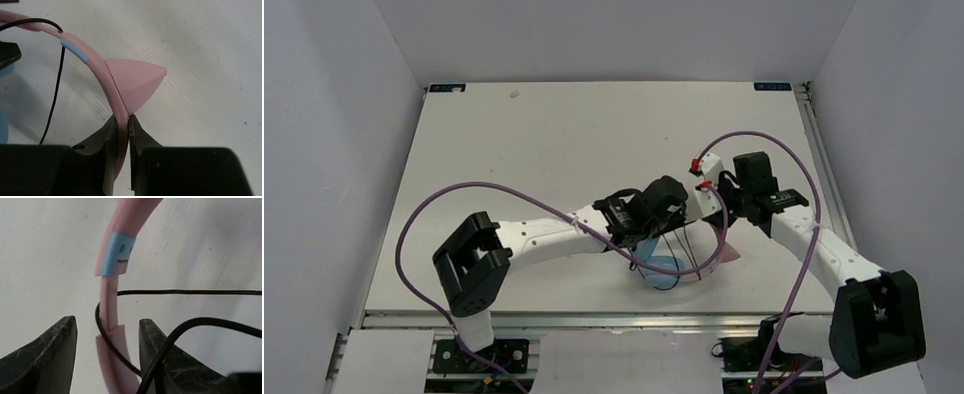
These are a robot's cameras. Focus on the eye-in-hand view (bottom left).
What forward distance along the approach axis separates the fingertips from the headband at pixel (131, 216)? roughly 3.6 cm
For alignment with the headband at pixel (131, 216), what lateral step should the arm take? right: 1.1 cm
